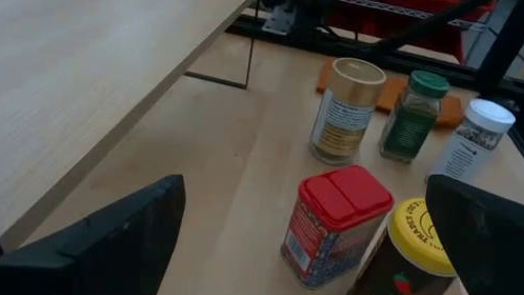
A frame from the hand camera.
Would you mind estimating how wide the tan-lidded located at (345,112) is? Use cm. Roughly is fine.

6 cm.

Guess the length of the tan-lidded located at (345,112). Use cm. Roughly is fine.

12 cm.

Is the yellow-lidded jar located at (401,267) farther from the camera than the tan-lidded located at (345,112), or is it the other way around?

The tan-lidded.

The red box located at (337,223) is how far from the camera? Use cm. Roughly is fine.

23 cm.

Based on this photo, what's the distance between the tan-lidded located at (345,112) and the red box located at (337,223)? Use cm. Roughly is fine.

16 cm.

